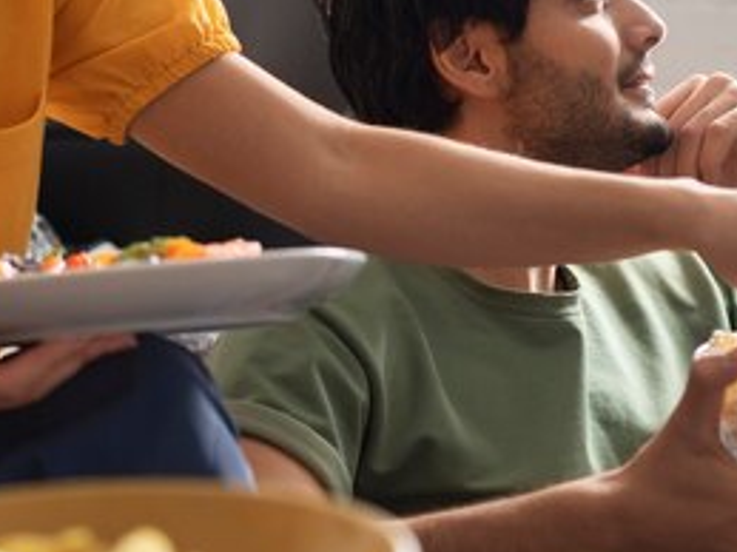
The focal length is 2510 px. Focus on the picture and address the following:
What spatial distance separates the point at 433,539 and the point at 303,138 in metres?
0.31

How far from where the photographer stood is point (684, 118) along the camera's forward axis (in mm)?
2311

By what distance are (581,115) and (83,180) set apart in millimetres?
816

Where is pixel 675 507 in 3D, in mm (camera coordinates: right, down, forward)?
(207, 156, 1702)

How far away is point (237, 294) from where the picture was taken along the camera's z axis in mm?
1371

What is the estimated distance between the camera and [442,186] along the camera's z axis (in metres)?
1.79

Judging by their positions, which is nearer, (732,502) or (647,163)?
(732,502)

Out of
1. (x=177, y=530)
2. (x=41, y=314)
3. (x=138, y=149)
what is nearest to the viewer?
(x=177, y=530)

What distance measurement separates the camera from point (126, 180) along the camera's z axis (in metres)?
2.90

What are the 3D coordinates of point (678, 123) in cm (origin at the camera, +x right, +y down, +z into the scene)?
(29, -14, 231)

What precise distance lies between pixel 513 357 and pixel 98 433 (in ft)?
2.40

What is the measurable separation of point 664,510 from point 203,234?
4.08 ft

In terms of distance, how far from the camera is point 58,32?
6.36 feet

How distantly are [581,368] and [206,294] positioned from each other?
2.64 ft

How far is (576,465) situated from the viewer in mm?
2048

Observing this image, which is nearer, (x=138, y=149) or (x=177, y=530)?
(x=177, y=530)

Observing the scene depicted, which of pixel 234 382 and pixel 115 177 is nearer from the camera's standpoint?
pixel 234 382

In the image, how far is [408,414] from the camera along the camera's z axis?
79.2 inches

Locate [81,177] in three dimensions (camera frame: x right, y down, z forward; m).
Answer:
(-0.33, -0.11, 2.91)

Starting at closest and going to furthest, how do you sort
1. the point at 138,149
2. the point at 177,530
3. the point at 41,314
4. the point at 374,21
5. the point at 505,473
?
the point at 177,530 → the point at 41,314 → the point at 505,473 → the point at 374,21 → the point at 138,149

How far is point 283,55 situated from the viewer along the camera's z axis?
10.3 ft

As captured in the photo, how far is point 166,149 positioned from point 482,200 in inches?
11.4

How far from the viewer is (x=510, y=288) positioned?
216cm
